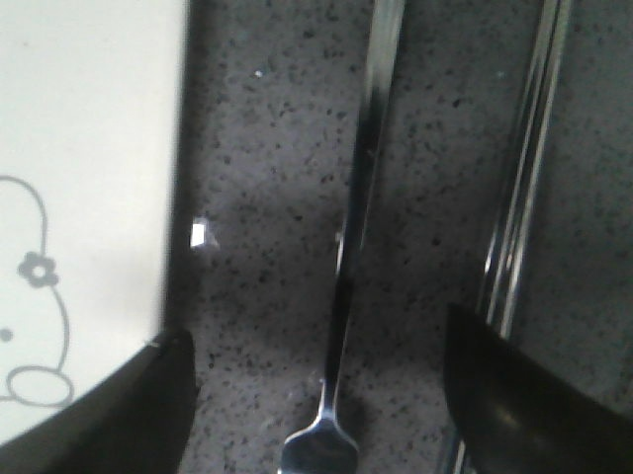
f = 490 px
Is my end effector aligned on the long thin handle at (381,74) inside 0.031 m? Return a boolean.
False
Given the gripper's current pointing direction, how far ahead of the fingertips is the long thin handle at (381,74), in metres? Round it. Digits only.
0.05
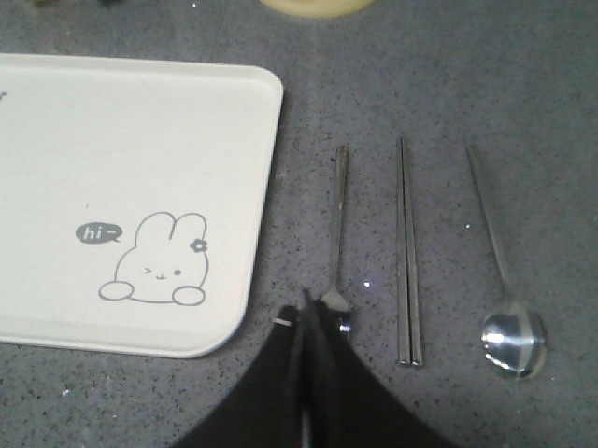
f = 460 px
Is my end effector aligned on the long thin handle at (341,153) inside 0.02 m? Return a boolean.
False
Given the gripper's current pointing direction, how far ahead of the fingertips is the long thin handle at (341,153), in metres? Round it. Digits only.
0.26
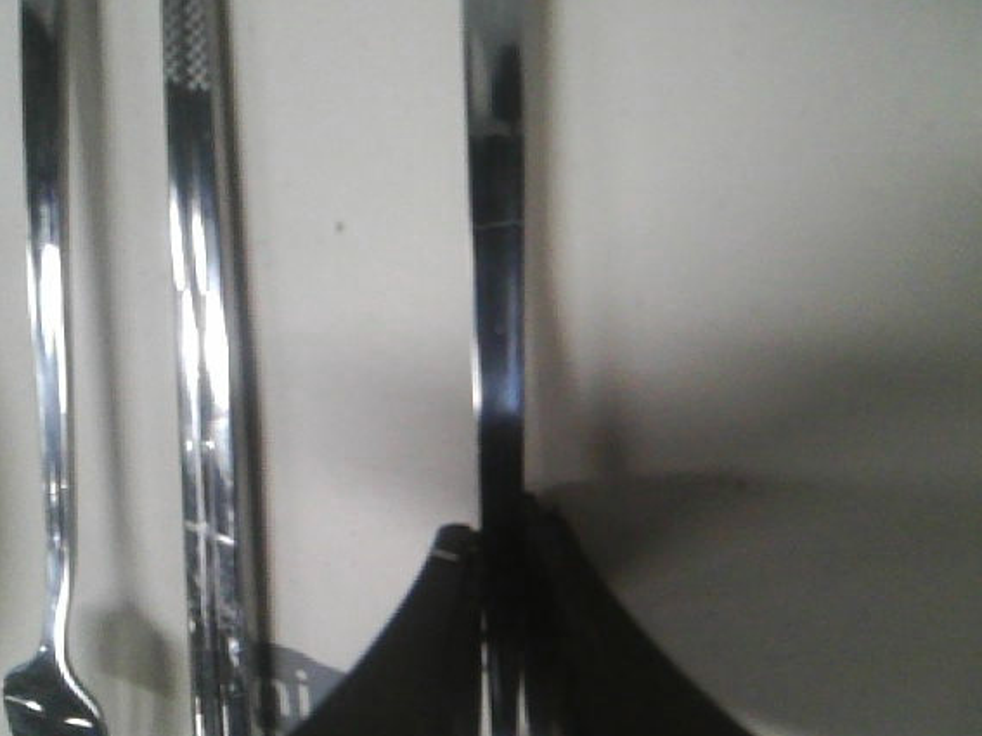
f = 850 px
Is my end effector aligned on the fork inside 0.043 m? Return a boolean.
False
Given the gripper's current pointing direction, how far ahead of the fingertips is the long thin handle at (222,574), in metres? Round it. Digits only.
0.03
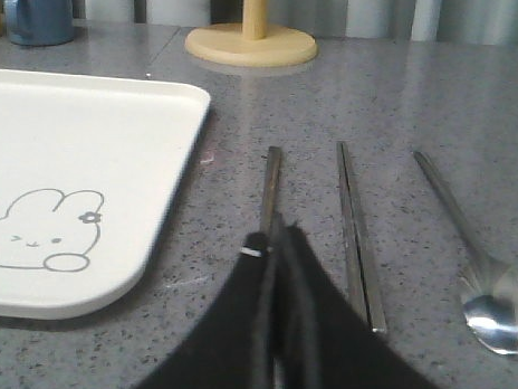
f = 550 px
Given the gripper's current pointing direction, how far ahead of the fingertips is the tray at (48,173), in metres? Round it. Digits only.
0.20
